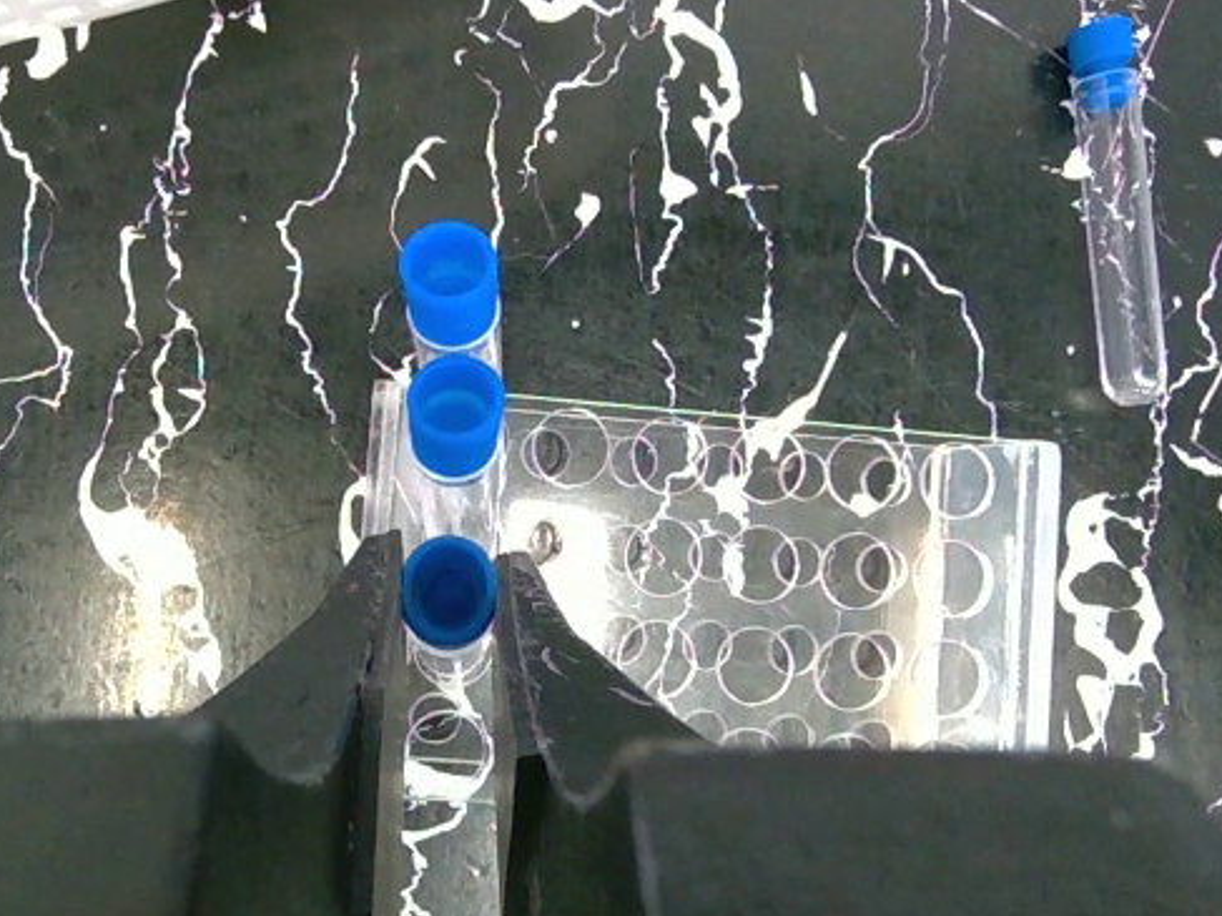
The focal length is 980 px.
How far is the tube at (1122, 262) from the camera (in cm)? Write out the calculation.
Physical size ≈ 8.8 cm
Edges: (1099, 19), (1136, 404)
Apparent size = √((1136 - 1099)² + (404 - 19)²) = 387 px
Depth = focal length · physical size / apparent size = 980 · 8.8 / 387 = 22.3 cm
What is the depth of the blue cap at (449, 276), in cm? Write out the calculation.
Physical size ≈ 1.7 cm
Edges: (449, 222), (449, 347)
Apparent size = 347 - 222 = 125 px
Depth = focal length · physical size / apparent size = 980 · 1.7 / 125 = 13.3 cm
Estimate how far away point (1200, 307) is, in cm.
23.0
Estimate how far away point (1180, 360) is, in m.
0.229
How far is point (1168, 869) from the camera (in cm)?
3.2
